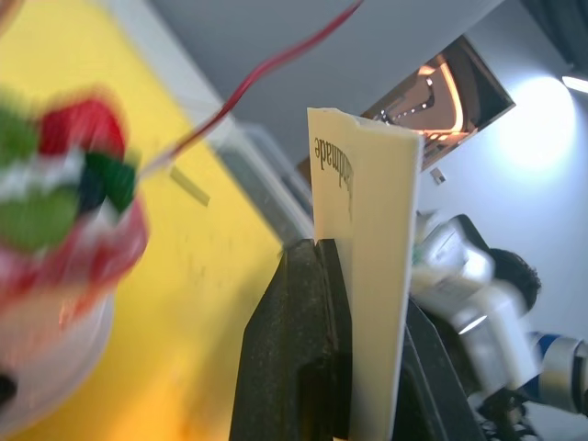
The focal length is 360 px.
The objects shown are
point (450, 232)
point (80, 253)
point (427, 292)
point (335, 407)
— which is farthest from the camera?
point (450, 232)

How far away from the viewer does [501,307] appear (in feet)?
0.48

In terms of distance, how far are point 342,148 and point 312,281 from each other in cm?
2.5

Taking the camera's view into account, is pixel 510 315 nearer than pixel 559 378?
Yes

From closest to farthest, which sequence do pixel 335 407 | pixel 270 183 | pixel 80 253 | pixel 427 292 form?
pixel 335 407 < pixel 80 253 < pixel 427 292 < pixel 270 183

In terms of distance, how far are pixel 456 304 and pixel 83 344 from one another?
0.17m

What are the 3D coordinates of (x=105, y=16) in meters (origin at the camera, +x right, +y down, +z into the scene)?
(-0.243, -0.260, 0.459)

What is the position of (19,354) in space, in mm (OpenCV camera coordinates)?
(-104, 52, 135)

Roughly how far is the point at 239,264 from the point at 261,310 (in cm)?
29.0

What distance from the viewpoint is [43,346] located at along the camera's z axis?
0.14 meters

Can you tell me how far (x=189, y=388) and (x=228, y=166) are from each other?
31.8 cm

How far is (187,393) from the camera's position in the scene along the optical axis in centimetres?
20.9

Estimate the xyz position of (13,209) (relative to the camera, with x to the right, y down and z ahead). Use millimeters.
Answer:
(-81, -2, 103)

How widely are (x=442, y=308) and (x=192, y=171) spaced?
30.4 centimetres

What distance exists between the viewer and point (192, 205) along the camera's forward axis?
1.131 ft

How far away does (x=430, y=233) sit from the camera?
238mm

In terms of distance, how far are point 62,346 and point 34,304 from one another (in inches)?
1.89

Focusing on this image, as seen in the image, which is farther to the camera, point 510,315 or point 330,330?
point 510,315

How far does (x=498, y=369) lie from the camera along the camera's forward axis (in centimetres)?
14.9

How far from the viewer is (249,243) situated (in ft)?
1.30

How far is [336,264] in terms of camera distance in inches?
2.85

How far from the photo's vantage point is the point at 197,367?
0.23m
